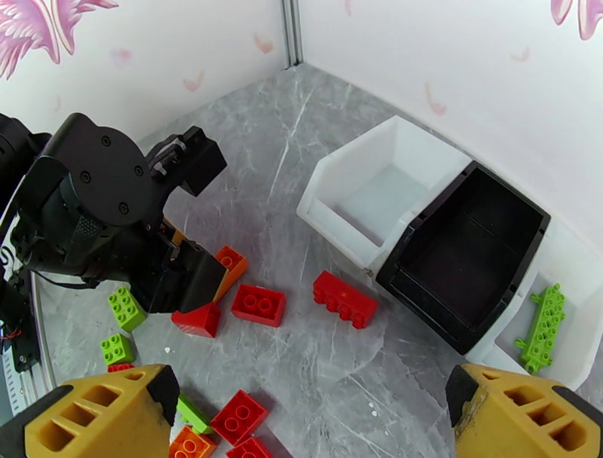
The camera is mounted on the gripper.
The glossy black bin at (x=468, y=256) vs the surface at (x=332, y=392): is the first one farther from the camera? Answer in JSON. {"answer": true}
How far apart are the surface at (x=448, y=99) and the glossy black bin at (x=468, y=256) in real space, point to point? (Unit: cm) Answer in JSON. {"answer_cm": 28.8}
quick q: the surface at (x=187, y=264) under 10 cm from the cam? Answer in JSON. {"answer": false}
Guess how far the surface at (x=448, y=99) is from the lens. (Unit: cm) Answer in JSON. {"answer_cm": 46.7}
